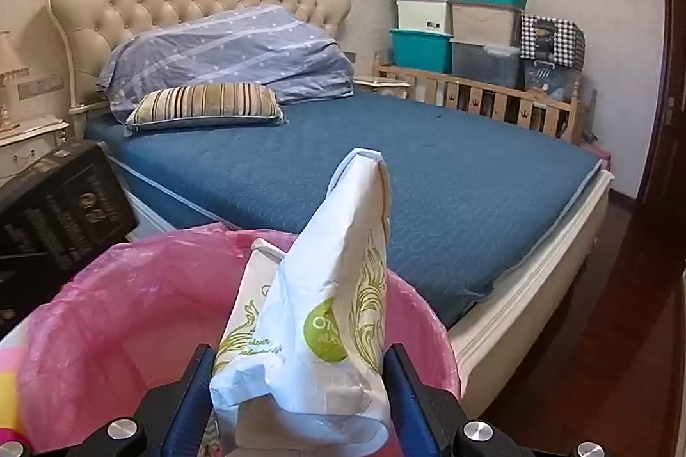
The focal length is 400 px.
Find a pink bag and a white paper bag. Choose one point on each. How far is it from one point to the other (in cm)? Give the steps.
Pink bag: pixel (121, 333), depth ~ 23.4 cm
White paper bag: pixel (298, 390), depth ~ 7.7 cm
Gap in the image plane ~ 11.8 cm
Depth gap = 23.4 - 7.7 = 15.7 cm
Total distance = sqrt(gap in the image plane**2 + depth gap**2) = sqrt(11.8**2 + 15.7**2) = 19.6 cm
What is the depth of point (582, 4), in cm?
214.1
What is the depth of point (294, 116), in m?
1.43
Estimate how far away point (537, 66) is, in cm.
211.0
